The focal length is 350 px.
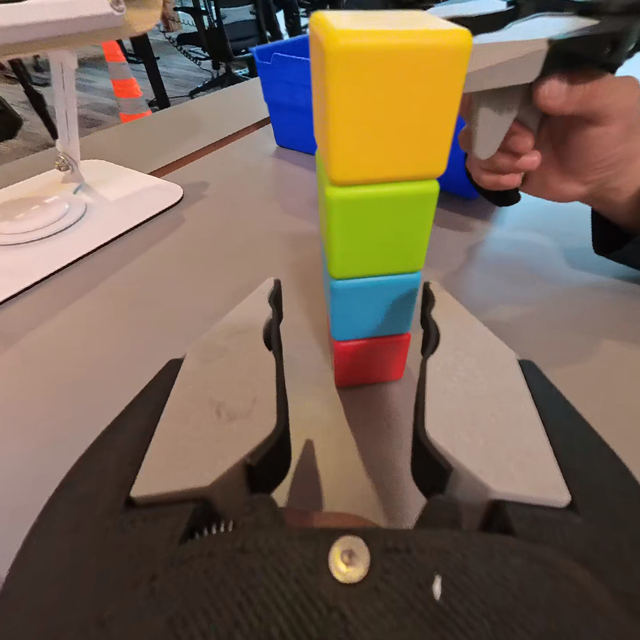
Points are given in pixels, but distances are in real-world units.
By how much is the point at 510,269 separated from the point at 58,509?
0.30 metres

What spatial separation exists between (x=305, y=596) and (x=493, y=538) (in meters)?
0.03

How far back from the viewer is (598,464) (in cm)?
6.2

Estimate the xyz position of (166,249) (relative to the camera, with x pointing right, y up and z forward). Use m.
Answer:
(-0.127, 0.061, 0.314)

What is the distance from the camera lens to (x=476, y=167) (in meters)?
0.24

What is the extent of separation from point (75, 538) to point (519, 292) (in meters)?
0.28

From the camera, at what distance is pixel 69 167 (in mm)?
381

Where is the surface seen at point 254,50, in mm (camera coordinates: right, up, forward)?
(-67, 294, 384)

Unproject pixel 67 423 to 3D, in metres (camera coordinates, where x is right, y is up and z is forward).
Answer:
(-0.135, -0.055, 0.208)

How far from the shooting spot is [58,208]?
1.132ft

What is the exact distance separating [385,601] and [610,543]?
3.7 centimetres

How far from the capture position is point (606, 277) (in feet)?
0.86

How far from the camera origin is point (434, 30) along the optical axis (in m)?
0.09

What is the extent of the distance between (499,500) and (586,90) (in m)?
0.21

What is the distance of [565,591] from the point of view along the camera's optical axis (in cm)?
4.4

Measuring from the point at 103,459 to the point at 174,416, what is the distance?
1.4 cm

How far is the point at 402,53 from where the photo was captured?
0.304 ft

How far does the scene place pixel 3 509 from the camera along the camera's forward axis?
7.10 inches
